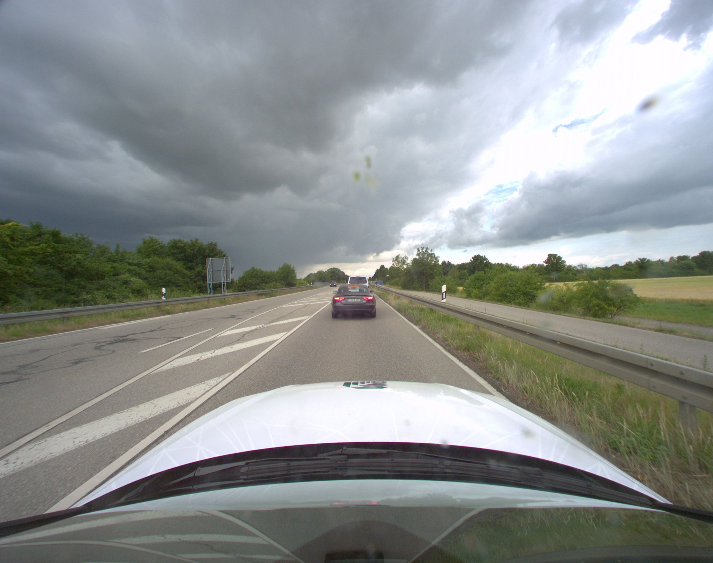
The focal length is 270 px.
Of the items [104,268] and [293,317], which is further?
[104,268]

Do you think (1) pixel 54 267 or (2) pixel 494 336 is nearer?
(2) pixel 494 336

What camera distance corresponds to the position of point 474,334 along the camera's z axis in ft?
19.5

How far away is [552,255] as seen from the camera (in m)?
79.7

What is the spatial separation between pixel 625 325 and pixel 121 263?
111 ft

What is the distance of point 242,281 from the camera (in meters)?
45.7

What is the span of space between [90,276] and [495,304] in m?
27.9

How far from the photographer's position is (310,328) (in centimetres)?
873

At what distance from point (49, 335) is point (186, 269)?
103 feet

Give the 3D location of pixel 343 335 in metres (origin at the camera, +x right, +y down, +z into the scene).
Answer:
(-0.49, 1.54, 7.43)

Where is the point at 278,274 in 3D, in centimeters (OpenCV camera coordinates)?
(-1498, -100, 4829)

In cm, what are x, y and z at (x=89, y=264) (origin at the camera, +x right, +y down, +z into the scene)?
(-1939, -111, 1899)

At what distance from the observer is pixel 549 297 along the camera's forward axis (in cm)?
1410

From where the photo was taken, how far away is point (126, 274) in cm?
2247

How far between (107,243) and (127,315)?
19.6m

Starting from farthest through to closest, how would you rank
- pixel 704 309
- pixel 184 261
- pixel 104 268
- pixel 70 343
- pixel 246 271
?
pixel 246 271
pixel 184 261
pixel 104 268
pixel 704 309
pixel 70 343

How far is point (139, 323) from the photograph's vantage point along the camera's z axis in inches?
407

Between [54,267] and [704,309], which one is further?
[54,267]

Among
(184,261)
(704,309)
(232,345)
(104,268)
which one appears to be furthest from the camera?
(184,261)

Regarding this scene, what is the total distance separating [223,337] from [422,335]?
551 cm

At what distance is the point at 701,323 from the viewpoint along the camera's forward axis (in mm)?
11772

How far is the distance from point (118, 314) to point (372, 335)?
1118 centimetres

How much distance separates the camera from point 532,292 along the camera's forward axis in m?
15.6
